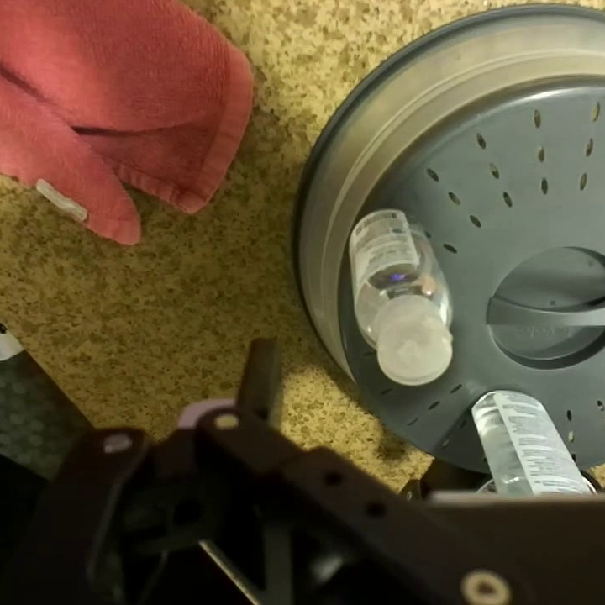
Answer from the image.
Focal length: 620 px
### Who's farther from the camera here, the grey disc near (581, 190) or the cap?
The grey disc.

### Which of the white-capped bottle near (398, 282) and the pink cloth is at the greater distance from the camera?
The pink cloth.

